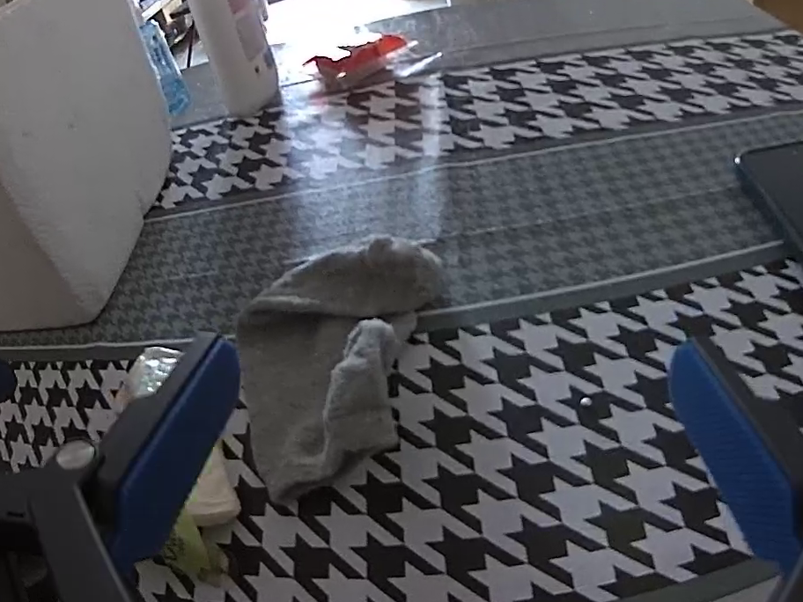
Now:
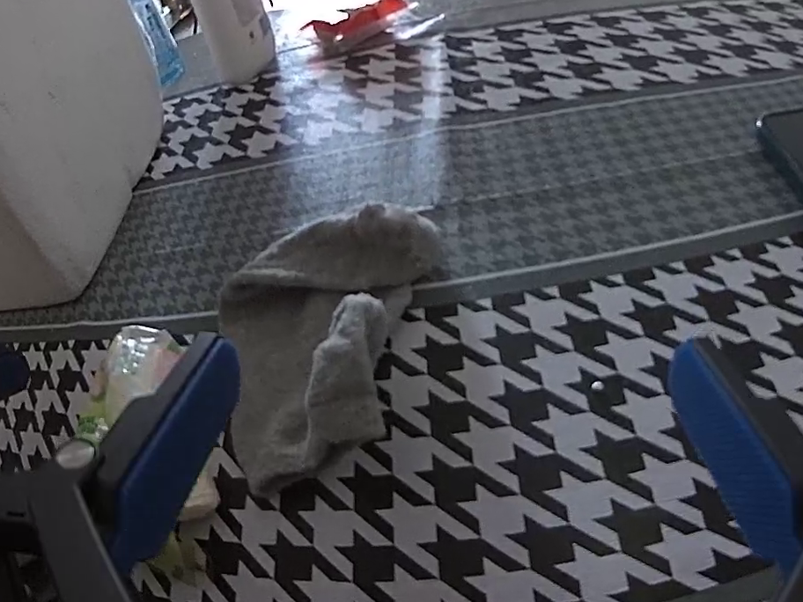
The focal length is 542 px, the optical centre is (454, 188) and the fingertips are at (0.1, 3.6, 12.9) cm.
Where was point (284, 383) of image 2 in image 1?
[300, 399]
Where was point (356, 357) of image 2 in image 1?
[372, 375]
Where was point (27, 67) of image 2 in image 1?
[48, 98]
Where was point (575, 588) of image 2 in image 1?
[568, 580]
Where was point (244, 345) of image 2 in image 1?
[259, 364]
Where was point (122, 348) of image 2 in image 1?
[146, 368]
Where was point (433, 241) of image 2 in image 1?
[436, 272]
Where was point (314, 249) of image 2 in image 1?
[327, 279]
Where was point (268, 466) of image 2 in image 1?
[288, 475]
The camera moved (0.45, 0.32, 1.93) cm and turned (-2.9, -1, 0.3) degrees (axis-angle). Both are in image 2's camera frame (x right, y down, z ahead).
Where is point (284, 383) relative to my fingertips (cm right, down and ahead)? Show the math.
Match in image 1: (300, 399)
Lens distortion: noticeable, but triangulation still works here
Without the rotation = (300, 399) rotated by (2.9, 1, -0.3) degrees = (314, 368)
Disparity in x = 314 - 284 = 30 px
Pixels from centre = 314 - 454 = -140 px
Depth = (focal length * move right - pixels from centre * move ahead) / disparity = (542 * 0.45 - (-140) * 1.93) / 30 = (243.9 - (-270.2)) / 30 = 514.1 / 30 = 17.1 cm
Right of the camera ~ -5.8 cm
Down from the camera ~ 6.7 cm
From the fingertips = (right, down, depth) - fingertips = (-5.8, 6.7, 17.1) - (0.1, 3.6, 12.9) = (-5.9, 3.1, 4.2) cm
Between the fingers? no
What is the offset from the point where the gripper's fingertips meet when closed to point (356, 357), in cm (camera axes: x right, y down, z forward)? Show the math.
Match in image 1: (372, 375)
Lens distortion: small
Without the rotation = (372, 375) rotated by (2.9, 1, -0.3) degrees = (384, 345)
Disparity in x = 384 - 356 = 28 px
Pixels from centre = 384 - 454 = -70 px
Depth = (focal length * move right - pixels from centre * move ahead) / disparity = (542 * 0.45 - (-70) * 1.93) / 28 = (243.9 - (-135.1)) / 28 = 379 / 28 = 13.5 cm
Right of the camera ~ -2.6 cm
Down from the camera ~ 4.4 cm
From the fingertips = (right, down, depth) - fingertips = (-2.6, 4.4, 13.5) - (0.1, 3.6, 12.9) = (-2.7, 0.8, 0.6) cm
Between the fingers? maybe
